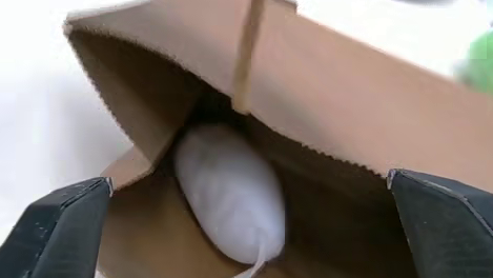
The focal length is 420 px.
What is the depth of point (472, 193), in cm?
7.7
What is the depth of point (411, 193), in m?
0.093
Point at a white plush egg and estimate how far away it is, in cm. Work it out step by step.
Location: (228, 192)
Edge pixels: (192, 211), (283, 200)
Size in pixels = √((283 − 192)² + (211 − 200)²) = 92 px
True size ≈ 4.5 cm
Distance = focal length × true size ÷ size in pixels = 420 × 4.5 ÷ 92 = 20.5 cm
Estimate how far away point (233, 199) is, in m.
0.193
